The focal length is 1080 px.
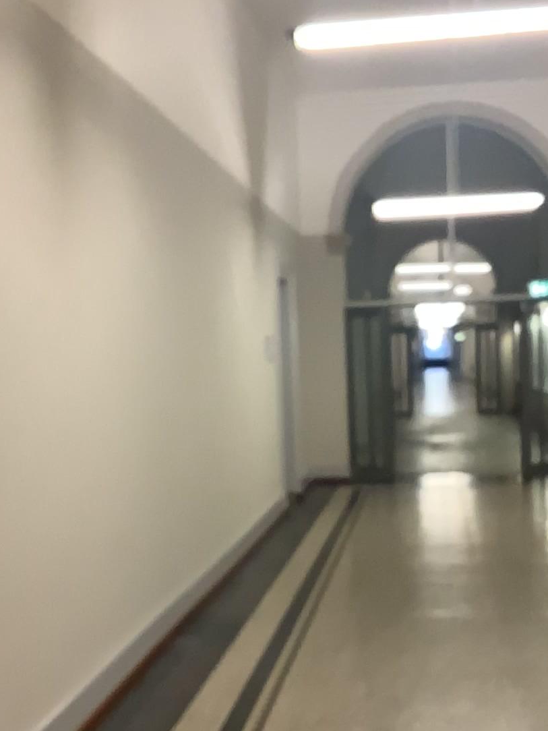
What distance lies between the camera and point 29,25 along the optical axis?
4.37 m

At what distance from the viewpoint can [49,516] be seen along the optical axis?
4.32 meters

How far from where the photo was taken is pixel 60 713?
14.1 feet

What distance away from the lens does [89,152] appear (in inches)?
196

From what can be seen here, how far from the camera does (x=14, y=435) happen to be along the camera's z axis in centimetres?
398

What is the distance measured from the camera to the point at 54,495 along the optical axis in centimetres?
439

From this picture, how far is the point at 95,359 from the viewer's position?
498cm
